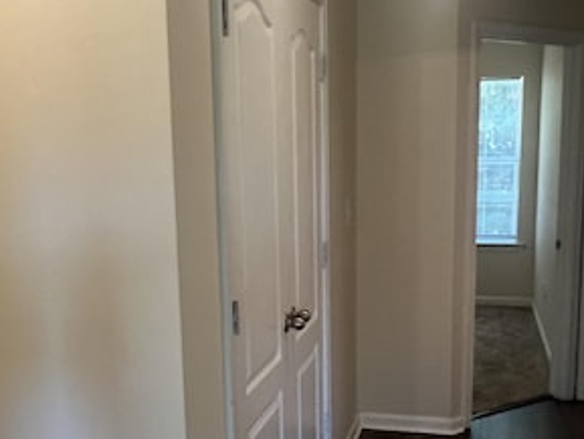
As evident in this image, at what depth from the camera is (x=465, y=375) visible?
3695 mm

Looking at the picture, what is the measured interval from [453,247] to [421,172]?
0.39m

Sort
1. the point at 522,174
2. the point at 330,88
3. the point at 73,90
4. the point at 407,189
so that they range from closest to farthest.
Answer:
the point at 73,90 → the point at 330,88 → the point at 407,189 → the point at 522,174

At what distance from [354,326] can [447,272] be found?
52 cm

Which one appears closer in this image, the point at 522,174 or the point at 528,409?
the point at 528,409

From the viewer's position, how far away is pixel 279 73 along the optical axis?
229cm

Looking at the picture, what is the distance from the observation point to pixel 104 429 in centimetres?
158

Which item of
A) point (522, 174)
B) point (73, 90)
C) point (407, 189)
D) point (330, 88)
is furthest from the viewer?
point (522, 174)

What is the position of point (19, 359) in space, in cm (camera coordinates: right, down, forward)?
(-59, 30, 161)

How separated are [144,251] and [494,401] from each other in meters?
3.20

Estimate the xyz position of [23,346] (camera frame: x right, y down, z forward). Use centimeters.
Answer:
(-58, 28, 161)

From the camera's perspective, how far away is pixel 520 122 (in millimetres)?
6574

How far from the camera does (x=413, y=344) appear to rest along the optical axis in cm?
365

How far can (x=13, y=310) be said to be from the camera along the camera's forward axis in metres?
1.61

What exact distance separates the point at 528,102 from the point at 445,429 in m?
3.73

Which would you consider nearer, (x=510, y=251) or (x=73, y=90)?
(x=73, y=90)

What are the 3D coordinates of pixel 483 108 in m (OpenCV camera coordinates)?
(1.70, -0.97, 6.70)

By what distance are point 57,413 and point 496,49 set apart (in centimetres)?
569

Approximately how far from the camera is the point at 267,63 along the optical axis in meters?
2.16

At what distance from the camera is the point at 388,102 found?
357cm

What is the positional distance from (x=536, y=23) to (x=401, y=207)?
1096 mm

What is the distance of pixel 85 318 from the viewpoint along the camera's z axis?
5.11 ft

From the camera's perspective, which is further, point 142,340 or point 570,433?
point 570,433
